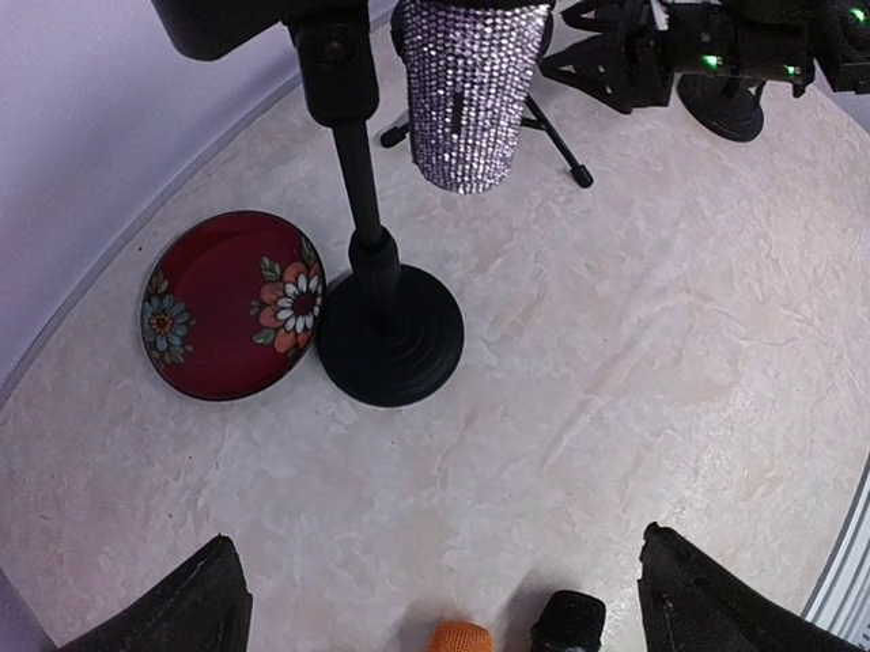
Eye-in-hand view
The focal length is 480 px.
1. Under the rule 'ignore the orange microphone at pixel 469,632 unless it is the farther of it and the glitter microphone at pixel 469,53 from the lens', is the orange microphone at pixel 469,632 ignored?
no
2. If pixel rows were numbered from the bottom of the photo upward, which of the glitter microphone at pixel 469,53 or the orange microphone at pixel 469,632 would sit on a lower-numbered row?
the orange microphone
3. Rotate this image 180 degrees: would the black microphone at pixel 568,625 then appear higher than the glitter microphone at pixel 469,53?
yes
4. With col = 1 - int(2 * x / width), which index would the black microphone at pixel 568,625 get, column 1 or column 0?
column 0
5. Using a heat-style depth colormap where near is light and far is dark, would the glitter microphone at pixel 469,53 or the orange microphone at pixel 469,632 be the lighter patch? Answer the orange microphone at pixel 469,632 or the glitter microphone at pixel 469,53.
the glitter microphone
